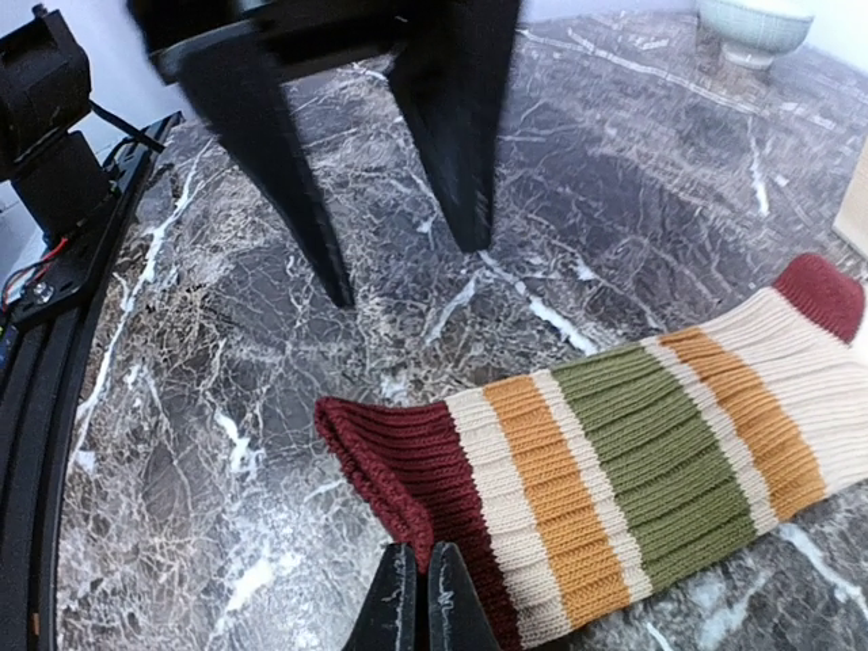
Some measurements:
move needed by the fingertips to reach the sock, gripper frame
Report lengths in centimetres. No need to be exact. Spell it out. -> right: four centimetres, up: one centimetre and forward: two centimetres
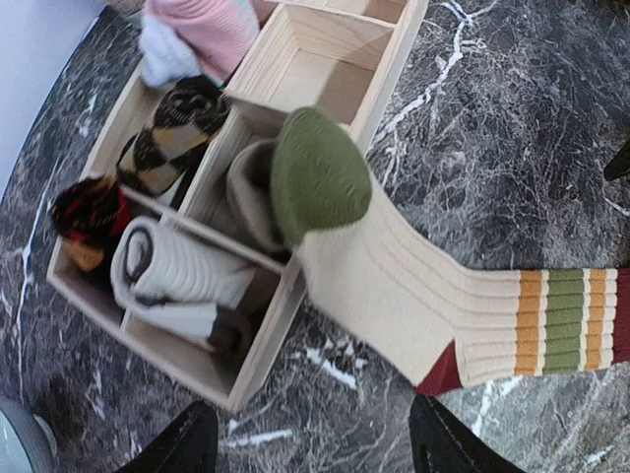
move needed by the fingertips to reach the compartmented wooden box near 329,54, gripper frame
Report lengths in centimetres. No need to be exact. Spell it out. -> right: one centimetre, up: twelve centimetres and forward: nineteen centimetres
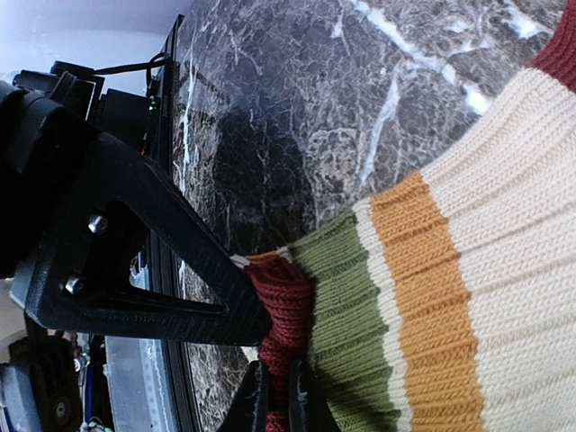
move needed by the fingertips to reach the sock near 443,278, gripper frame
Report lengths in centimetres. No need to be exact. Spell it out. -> right: three centimetres, up: five centimetres and back: two centimetres
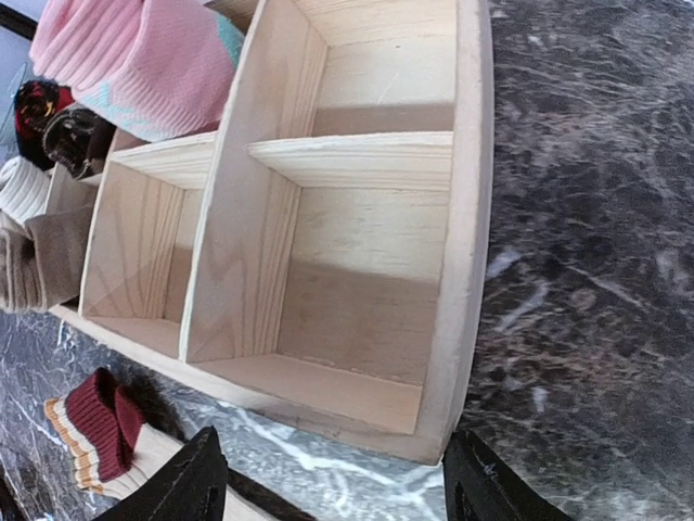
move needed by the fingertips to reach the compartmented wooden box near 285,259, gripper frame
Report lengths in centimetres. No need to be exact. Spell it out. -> left: two centimetres, up: three centimetres and forward: seven centimetres
